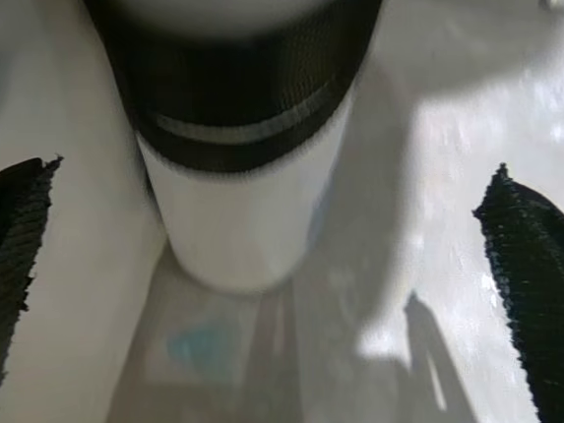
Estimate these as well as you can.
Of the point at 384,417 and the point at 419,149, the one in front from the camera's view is the point at 384,417.
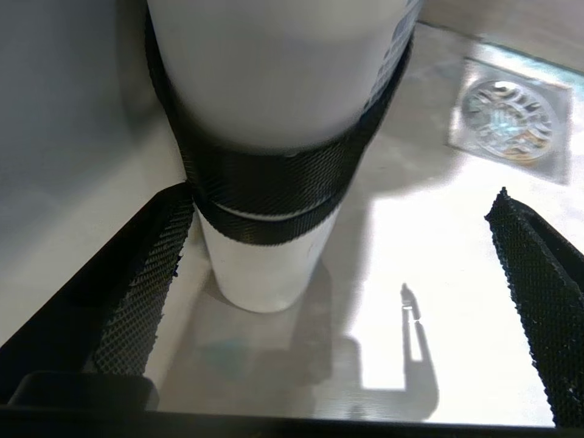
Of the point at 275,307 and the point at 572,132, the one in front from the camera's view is the point at 275,307.
